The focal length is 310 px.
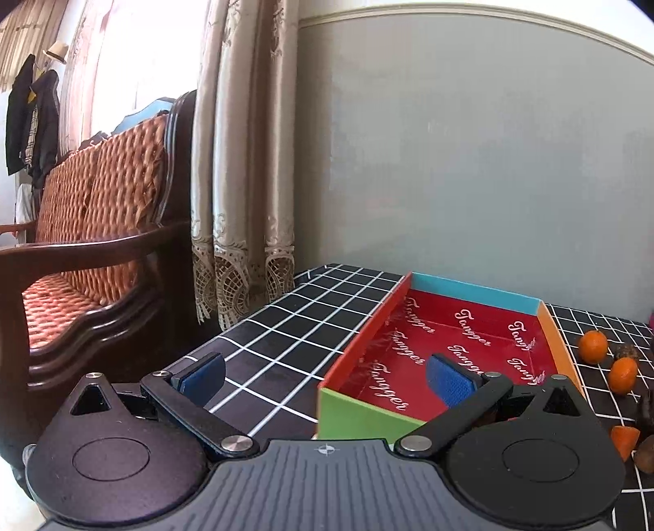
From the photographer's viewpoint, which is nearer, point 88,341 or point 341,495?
point 341,495

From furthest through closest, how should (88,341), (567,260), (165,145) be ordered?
(165,145) → (88,341) → (567,260)

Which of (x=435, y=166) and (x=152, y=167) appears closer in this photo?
(x=435, y=166)

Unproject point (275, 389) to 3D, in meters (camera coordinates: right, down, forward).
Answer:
(-0.044, 0.089, 0.240)

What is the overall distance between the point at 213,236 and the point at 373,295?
323mm

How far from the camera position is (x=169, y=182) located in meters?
0.592

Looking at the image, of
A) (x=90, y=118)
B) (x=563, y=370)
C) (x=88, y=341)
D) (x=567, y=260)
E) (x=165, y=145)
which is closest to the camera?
(x=563, y=370)

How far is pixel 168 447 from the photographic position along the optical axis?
0.053m

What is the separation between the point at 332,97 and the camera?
0.538 m

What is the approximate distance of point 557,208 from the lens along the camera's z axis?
1.356ft

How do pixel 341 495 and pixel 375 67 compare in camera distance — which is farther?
pixel 375 67

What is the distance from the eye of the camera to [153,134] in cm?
59.3

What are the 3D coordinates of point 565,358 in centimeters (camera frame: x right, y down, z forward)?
(19.2, 6.2, 18.7)

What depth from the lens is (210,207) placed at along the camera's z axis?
1.744 ft

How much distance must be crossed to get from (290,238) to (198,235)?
182mm

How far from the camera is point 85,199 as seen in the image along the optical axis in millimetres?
785

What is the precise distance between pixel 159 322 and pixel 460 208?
664 millimetres

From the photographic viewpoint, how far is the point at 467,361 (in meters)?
0.280

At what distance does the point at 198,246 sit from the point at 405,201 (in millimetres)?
400

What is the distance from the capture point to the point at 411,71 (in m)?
0.457

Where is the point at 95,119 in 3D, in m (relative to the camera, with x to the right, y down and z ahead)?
(-1.245, -0.873, 1.105)

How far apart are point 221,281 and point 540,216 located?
1.968 feet

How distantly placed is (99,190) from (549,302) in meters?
1.192
